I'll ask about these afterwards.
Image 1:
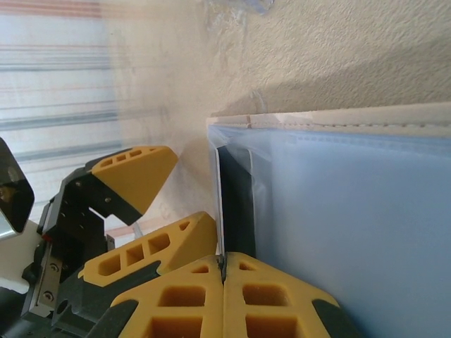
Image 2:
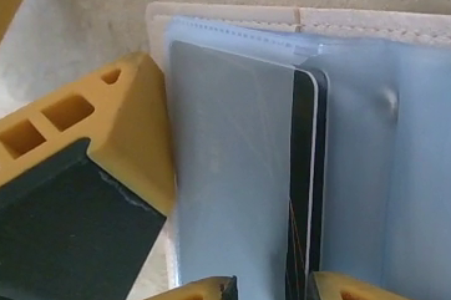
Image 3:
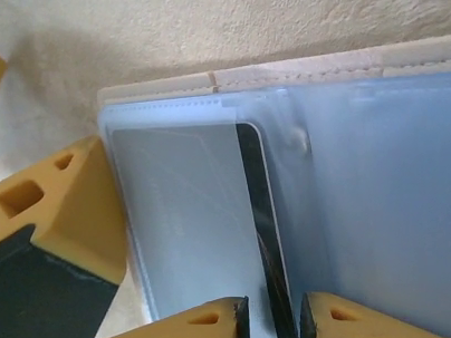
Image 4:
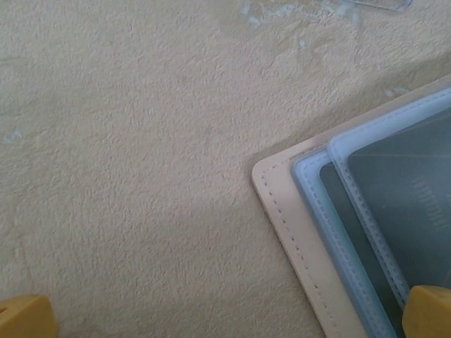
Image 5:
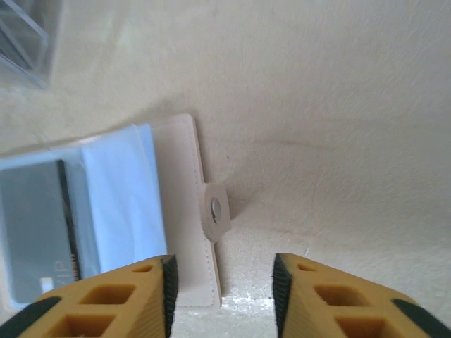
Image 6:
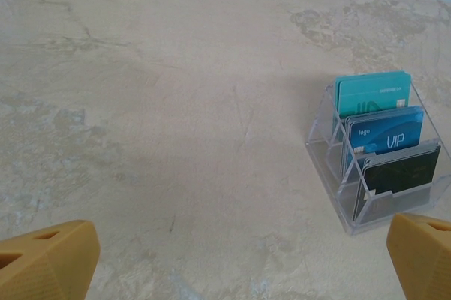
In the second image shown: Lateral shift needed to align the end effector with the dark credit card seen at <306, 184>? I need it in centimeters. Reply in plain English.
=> I'd say 0.6 cm right.
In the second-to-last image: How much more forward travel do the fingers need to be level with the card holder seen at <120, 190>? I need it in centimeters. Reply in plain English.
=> About 6.9 cm.
